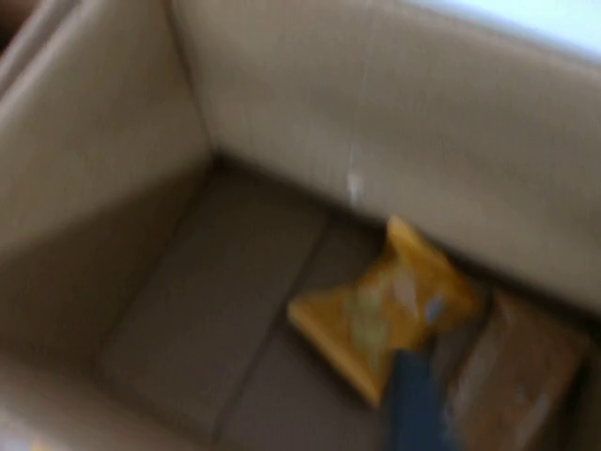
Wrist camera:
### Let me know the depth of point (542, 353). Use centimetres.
35 cm

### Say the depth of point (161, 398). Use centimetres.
35 cm

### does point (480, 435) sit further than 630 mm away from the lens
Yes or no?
no

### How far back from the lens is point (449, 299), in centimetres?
35 cm

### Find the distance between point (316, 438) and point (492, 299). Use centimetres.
14 cm

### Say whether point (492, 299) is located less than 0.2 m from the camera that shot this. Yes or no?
no

